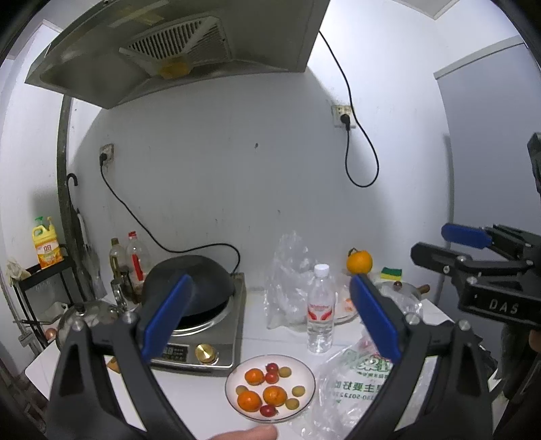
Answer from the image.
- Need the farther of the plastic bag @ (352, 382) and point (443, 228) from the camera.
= plastic bag @ (352, 382)
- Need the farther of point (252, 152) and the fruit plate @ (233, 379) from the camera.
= point (252, 152)
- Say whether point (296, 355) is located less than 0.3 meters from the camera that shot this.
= no
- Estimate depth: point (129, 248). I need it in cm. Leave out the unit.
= 62
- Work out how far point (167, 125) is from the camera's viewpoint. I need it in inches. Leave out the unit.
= 27
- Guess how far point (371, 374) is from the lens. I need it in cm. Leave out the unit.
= 31
